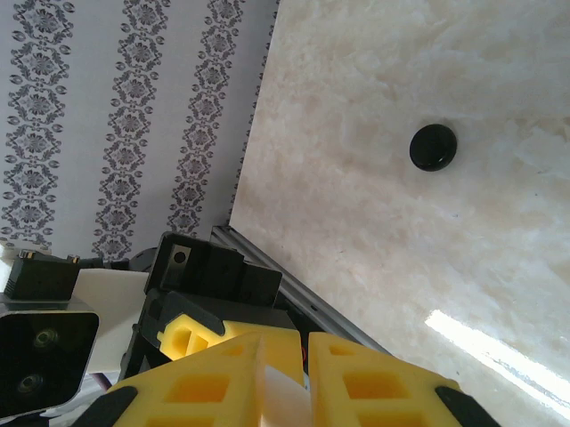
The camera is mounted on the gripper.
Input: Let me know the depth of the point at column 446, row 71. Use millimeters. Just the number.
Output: 370
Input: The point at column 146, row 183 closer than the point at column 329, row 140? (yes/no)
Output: no
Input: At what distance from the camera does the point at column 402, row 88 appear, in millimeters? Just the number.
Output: 413
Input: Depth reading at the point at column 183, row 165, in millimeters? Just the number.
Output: 701
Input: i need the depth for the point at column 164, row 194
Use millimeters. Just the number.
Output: 699
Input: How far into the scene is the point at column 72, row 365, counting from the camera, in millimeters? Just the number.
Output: 144
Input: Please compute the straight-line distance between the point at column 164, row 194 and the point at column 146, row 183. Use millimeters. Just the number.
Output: 42
